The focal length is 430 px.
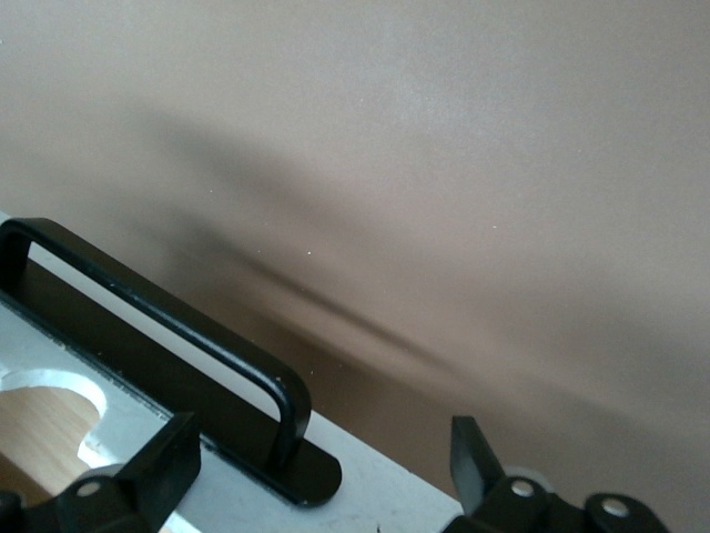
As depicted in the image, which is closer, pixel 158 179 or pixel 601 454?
pixel 601 454

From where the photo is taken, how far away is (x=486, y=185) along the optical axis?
25.5 cm

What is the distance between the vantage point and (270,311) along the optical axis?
1.062 ft

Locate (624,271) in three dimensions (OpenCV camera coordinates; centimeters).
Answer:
(14.8, 0.2, 23.7)

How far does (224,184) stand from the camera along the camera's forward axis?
1.052 ft

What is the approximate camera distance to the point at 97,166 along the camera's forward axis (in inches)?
14.34

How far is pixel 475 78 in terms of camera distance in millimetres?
248

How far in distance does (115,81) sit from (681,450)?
18.35 inches

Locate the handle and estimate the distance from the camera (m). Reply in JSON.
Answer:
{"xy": [166, 317], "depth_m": 0.158}

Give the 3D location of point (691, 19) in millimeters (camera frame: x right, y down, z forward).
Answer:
(164, -122, 210)

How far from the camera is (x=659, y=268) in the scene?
0.23 m

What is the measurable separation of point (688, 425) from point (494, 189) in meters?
0.17

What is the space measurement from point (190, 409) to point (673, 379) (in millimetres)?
251

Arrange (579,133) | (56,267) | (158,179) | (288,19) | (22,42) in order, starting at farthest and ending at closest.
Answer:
1. (22,42)
2. (158,179)
3. (288,19)
4. (579,133)
5. (56,267)

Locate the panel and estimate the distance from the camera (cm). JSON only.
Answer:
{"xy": [377, 489], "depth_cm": 16.3}

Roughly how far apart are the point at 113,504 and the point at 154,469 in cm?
1.9

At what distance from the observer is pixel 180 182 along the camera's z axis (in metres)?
0.34

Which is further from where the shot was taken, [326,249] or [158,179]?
[158,179]

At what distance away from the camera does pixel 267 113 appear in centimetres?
29.9
